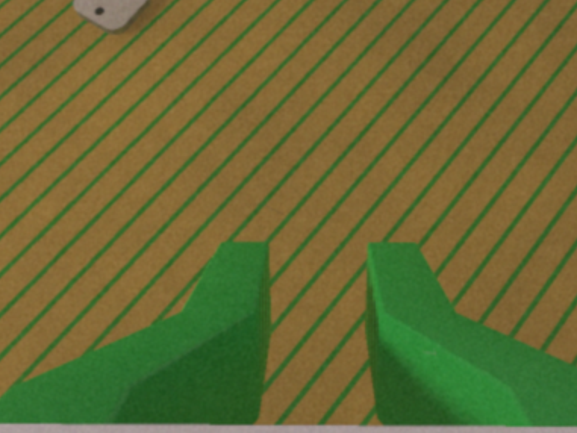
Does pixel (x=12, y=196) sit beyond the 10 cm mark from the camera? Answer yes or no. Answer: Yes
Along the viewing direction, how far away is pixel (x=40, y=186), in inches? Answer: 9.1 in
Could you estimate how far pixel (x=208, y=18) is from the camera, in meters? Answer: 0.257 m
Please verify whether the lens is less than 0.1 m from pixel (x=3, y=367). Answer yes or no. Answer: No
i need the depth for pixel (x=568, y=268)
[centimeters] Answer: 21.3 cm
